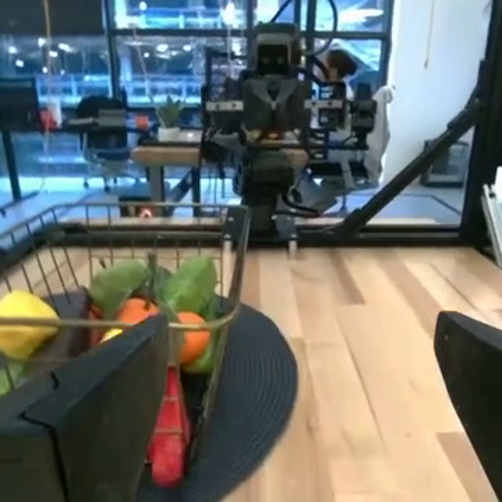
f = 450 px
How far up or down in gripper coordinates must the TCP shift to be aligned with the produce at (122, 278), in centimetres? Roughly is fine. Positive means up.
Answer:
-11
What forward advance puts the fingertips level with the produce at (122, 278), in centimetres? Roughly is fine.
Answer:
29
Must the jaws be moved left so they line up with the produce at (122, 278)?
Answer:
yes
